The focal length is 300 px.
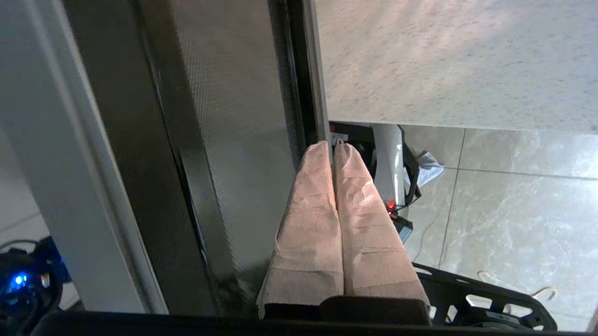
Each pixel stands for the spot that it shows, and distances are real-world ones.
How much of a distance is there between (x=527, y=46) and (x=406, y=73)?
0.105 meters

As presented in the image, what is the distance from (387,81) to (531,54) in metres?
0.127

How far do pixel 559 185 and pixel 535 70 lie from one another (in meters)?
1.023

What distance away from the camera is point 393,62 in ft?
0.986

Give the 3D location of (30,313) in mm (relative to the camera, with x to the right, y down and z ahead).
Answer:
(-378, 202, 417)

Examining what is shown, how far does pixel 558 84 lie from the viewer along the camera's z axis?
0.275 m

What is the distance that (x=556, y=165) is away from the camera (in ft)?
3.308

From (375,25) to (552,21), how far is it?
0.150m

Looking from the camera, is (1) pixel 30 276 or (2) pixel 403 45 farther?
(1) pixel 30 276

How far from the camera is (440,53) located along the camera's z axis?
0.289 m

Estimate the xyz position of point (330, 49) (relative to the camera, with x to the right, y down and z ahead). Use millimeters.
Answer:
(30, -123, 309)

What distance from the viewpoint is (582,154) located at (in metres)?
0.979

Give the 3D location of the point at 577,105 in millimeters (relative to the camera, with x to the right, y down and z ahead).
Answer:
(257, -59, 277)

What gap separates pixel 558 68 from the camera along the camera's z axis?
0.271 meters

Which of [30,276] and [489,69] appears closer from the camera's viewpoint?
[489,69]

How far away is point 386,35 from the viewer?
0.294 meters

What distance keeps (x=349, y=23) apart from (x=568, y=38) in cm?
19.1

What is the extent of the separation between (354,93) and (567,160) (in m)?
1.074

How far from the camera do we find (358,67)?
0.309m

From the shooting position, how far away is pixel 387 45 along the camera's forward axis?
0.296m

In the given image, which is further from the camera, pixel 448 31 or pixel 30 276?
pixel 30 276
